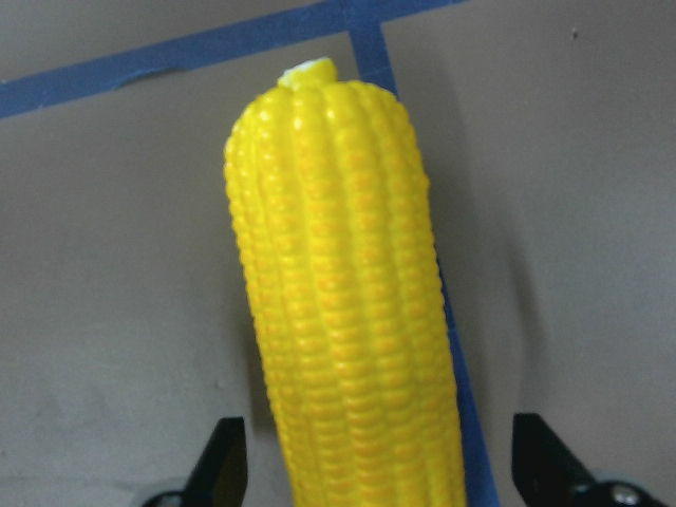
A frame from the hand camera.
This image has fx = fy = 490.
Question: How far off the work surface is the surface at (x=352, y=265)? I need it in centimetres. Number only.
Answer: 4.7

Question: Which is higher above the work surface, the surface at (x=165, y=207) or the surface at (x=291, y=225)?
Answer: surface at (x=291, y=225)

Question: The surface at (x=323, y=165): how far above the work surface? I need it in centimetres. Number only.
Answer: 4.7

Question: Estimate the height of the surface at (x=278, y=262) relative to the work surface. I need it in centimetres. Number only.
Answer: 4.4

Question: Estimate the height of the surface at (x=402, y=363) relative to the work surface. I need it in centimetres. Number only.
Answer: 4.6

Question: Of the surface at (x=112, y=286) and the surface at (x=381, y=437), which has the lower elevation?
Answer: surface at (x=112, y=286)

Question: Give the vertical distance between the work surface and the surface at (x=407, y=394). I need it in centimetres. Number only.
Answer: 4.5

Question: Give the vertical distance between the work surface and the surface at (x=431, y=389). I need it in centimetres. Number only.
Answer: 4.2

